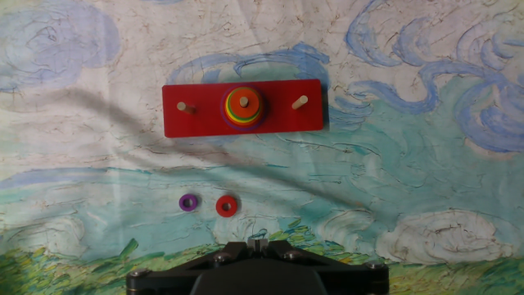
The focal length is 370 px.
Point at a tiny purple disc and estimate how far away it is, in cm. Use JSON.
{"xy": [188, 197], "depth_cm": 41.9}
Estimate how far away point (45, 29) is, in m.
0.419
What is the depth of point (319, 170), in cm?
43.1
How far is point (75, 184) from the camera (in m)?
0.415
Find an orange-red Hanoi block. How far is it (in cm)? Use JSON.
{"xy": [248, 107], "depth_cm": 37.2}
